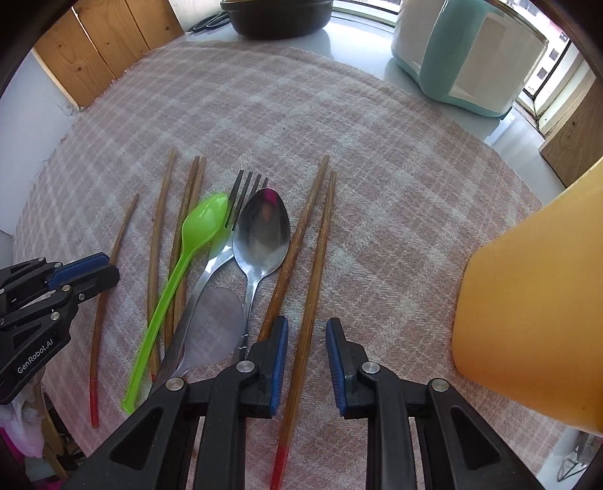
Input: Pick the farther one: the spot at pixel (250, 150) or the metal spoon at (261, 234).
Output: the spot at pixel (250, 150)
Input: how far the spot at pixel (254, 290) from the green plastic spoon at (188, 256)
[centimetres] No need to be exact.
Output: about 5cm
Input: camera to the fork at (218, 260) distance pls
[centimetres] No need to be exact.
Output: about 14cm
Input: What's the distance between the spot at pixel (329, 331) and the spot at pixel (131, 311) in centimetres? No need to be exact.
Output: about 14cm
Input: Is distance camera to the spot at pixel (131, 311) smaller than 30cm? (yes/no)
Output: yes
